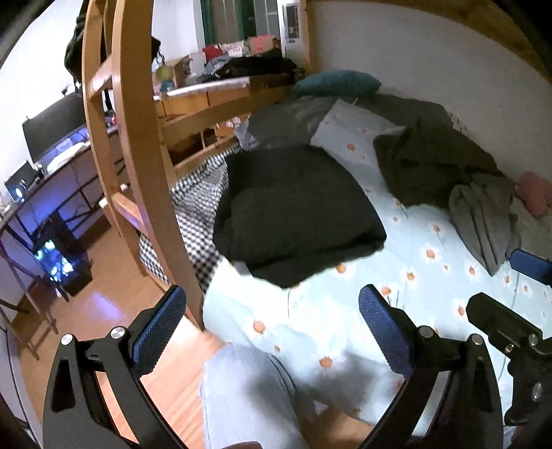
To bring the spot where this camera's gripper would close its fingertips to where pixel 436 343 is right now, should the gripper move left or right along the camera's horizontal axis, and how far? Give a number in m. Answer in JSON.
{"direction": "right", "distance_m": 0.069}

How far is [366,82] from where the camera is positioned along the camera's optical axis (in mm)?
691

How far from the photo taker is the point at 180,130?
0.554 m

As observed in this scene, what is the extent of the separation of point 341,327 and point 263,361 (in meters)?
0.139

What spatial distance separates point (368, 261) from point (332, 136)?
0.421 metres

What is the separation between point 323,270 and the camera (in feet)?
1.270

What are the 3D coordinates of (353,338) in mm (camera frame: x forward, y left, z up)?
(295, -132, -176)

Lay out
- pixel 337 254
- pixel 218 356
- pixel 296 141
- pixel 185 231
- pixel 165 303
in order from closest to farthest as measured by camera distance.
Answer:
pixel 165 303
pixel 218 356
pixel 337 254
pixel 185 231
pixel 296 141

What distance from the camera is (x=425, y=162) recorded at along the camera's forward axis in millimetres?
443

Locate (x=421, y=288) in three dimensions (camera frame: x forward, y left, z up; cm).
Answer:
(32.3, -28.6, -11.2)

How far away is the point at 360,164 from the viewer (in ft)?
1.846

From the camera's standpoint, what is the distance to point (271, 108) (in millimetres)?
747

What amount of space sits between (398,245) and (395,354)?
16.04 inches

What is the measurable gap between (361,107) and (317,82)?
0.227 m

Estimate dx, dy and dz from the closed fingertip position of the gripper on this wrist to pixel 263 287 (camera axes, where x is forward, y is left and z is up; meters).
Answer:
(0.255, 0.019, -0.072)

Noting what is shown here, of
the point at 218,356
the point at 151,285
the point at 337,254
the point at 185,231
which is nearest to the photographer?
the point at 218,356

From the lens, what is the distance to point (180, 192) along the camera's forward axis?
24.24 inches

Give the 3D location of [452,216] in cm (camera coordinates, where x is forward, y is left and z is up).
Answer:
(40.9, -47.7, 3.9)

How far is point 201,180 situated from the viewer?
0.666 metres

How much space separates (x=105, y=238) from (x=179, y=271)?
65.35 inches

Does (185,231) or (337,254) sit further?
(185,231)

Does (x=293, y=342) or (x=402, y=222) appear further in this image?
(x=402, y=222)

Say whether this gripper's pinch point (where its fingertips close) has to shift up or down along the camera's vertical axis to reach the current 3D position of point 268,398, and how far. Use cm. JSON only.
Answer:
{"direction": "down", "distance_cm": 21.4}

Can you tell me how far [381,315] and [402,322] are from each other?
1.3cm

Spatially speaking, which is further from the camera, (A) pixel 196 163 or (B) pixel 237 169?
(A) pixel 196 163

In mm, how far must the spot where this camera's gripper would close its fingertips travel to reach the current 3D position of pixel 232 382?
229

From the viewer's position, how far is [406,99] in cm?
79.3
